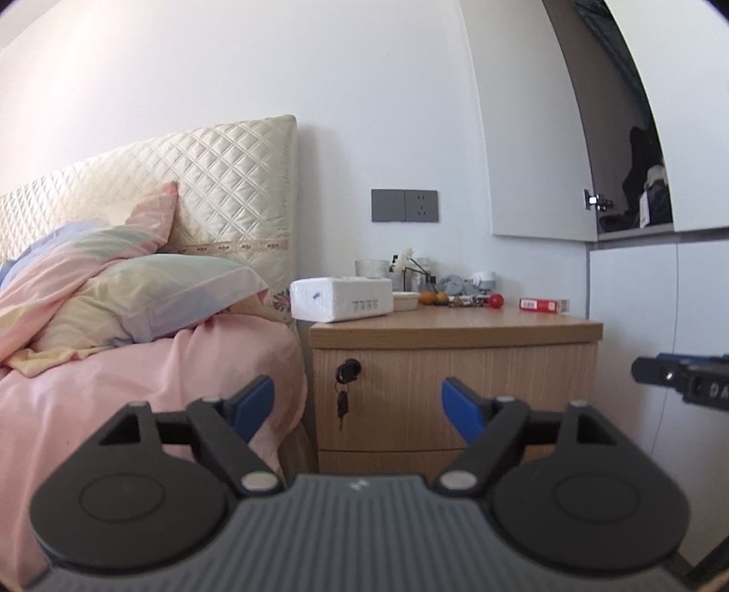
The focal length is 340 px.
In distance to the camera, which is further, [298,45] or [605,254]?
[298,45]

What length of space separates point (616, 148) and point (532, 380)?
0.909 metres

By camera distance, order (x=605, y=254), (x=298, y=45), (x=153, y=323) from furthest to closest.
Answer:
1. (x=298, y=45)
2. (x=605, y=254)
3. (x=153, y=323)

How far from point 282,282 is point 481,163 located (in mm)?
604

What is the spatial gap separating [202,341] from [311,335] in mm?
141

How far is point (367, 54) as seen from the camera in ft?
2.632

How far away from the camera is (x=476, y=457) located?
0.067 m

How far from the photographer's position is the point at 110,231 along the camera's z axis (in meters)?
0.463

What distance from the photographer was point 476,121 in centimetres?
81.5

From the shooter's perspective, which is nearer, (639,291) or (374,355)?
(374,355)

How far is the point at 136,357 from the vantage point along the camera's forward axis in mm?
283

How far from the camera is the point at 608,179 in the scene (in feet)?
2.585

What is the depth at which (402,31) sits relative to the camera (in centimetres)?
79.4

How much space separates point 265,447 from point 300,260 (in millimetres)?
555

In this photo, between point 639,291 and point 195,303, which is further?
point 639,291

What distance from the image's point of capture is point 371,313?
19.32 inches

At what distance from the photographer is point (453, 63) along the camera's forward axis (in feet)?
2.630

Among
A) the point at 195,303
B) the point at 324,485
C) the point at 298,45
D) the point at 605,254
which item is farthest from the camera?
the point at 298,45

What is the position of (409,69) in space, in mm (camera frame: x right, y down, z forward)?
(131, -654, 806)

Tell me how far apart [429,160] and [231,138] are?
504 mm

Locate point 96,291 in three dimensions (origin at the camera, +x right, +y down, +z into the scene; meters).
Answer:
(-0.329, -0.008, 0.317)

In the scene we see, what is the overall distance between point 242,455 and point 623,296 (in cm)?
91.5

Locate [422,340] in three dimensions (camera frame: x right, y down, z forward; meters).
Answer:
(0.069, 0.053, 0.392)
